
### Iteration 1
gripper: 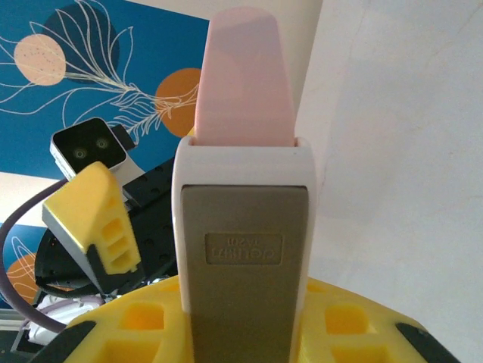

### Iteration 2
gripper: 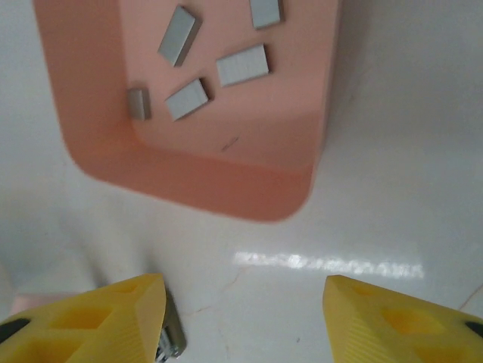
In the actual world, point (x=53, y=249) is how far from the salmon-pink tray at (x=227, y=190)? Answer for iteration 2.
The direct distance between point (x=53, y=249) and the salmon-pink tray at (x=227, y=190) works out to 24.4cm.
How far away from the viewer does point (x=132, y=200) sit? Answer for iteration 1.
Point (x=132, y=200) has a depth from the camera of 22.0cm.
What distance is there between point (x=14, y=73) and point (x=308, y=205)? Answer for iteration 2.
The direct distance between point (x=14, y=73) and point (x=308, y=205) works out to 23.9cm.
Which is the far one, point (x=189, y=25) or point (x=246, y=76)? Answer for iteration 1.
Of point (x=189, y=25) and point (x=246, y=76), the camera is farther from point (x=189, y=25).
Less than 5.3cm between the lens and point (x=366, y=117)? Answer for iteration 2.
No.
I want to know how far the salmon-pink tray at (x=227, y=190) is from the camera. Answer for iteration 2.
Seen from the camera, the salmon-pink tray at (x=227, y=190) lies at a depth of 13.6cm.
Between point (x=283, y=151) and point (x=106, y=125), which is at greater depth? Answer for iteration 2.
Comparing point (x=283, y=151) with point (x=106, y=125), the object at greater depth is point (x=106, y=125).
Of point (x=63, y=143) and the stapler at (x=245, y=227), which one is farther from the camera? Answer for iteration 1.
Of the pair the stapler at (x=245, y=227) and point (x=63, y=143), the one farther out is point (x=63, y=143).
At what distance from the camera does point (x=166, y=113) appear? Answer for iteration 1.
Relative to the camera, point (x=166, y=113) sits at a depth of 68.4cm.
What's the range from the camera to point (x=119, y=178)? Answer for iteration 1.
The camera is separated from point (x=119, y=178) by 23.8cm.
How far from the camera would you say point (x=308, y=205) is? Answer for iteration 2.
The camera's distance to point (x=308, y=205) comes out to 15.1cm.
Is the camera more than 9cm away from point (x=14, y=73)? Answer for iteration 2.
Yes.
